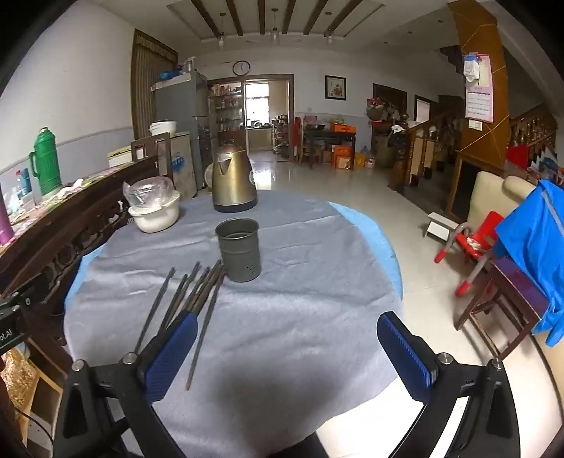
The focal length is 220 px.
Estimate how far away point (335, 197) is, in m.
2.54
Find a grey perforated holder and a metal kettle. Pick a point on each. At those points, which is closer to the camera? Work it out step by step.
Grey perforated holder: at (241, 242), depth ~ 35.9 cm
Metal kettle: at (233, 191), depth ~ 65.4 cm
Comparison: 35.9 < 65.4
Answer: grey perforated holder
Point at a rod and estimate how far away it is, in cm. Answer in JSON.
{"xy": [163, 288], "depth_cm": 38.2}
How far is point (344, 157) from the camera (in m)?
3.88
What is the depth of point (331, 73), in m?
3.42
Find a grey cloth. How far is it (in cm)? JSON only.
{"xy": [292, 353], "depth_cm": 27.8}
